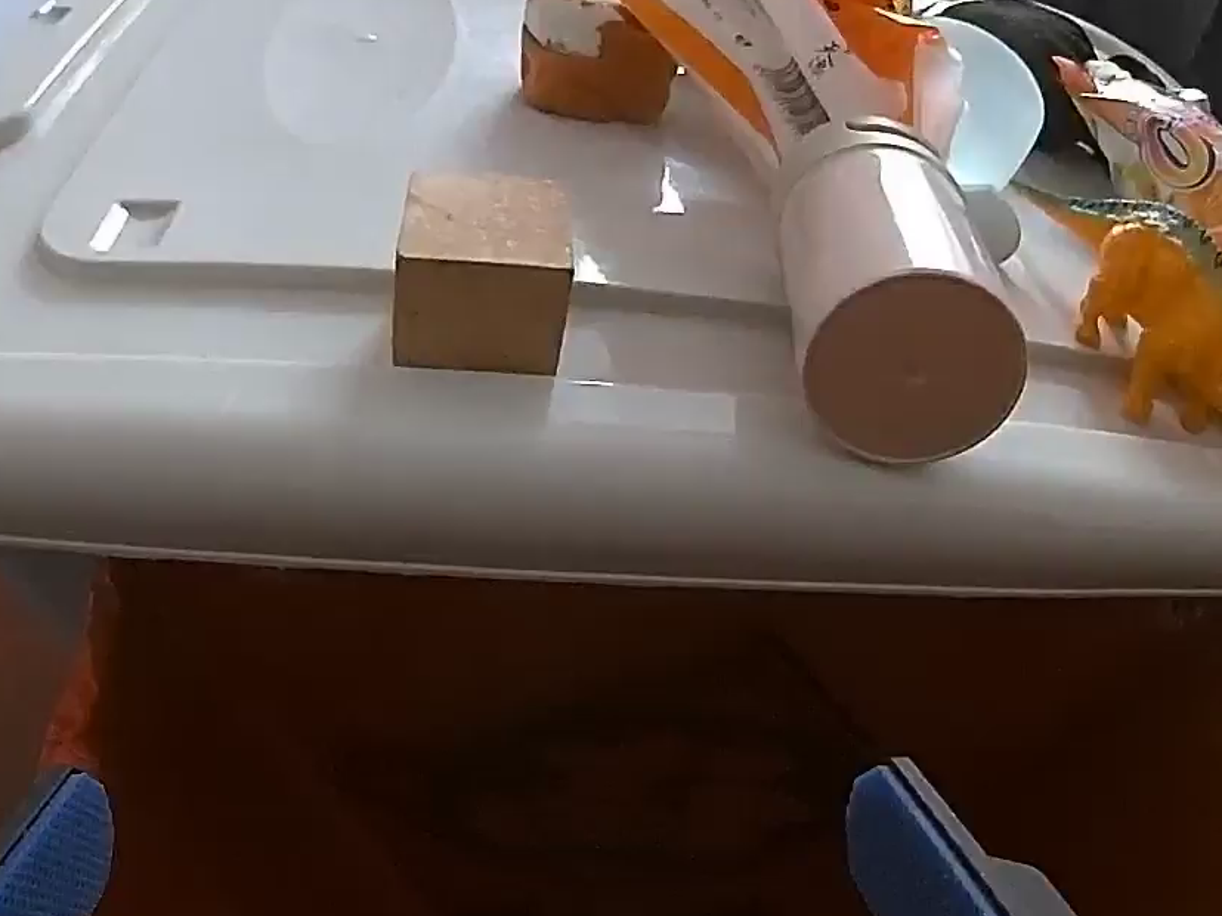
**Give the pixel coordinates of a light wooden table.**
No light wooden table in view, so I can't say.

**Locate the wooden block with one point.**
(480, 272)

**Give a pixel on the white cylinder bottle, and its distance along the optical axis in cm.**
(884, 306), 15.1 cm

